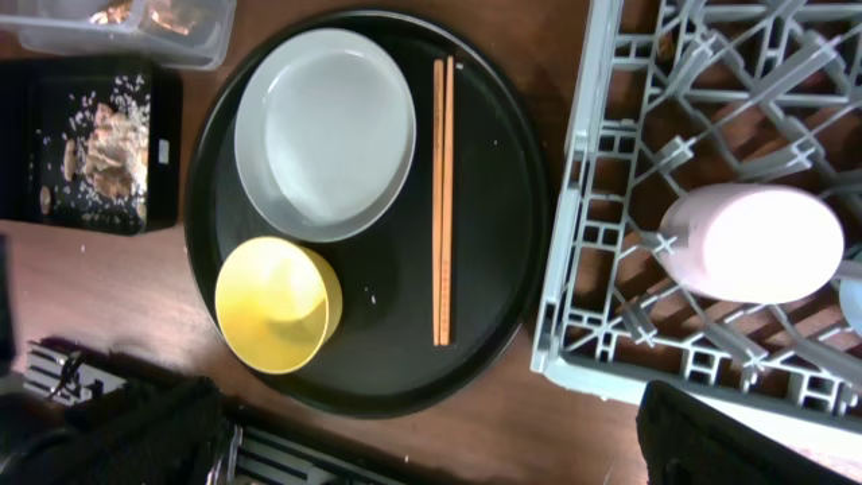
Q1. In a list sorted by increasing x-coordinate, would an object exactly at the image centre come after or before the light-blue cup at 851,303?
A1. before

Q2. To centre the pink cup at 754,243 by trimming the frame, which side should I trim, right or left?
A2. left

